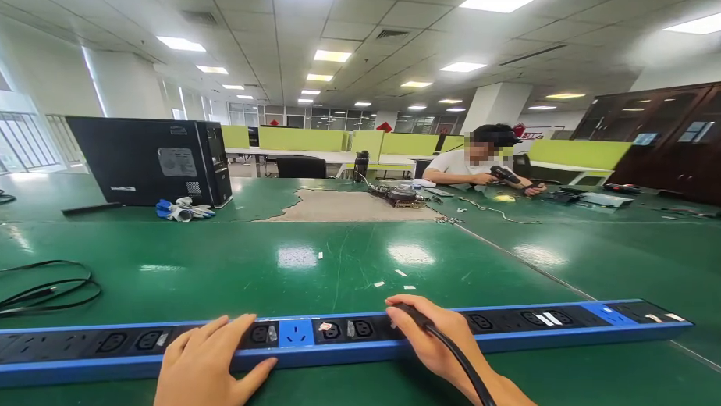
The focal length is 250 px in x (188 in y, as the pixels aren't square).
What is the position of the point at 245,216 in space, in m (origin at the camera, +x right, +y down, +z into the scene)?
(-0.399, 0.059, 0.799)

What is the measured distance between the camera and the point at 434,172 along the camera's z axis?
1.71m

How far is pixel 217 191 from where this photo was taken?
819 mm

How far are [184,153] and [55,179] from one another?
6.08m

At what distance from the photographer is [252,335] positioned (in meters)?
0.25

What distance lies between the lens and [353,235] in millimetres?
710

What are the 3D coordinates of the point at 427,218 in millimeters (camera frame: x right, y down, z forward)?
(238, 77, 961)

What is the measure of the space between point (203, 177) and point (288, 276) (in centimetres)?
60.2

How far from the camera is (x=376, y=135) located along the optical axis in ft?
10.10

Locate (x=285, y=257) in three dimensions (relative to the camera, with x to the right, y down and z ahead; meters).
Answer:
(-0.169, 0.162, 0.525)

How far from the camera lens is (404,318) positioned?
0.28 m

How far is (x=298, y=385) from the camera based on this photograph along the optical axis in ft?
0.79

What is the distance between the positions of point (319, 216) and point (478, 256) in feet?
1.62

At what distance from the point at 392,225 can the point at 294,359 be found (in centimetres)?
63.4

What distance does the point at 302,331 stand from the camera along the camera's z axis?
0.27m

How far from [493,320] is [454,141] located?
519.1 centimetres

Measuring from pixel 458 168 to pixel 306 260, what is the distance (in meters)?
1.61

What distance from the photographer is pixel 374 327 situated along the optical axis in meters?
0.30
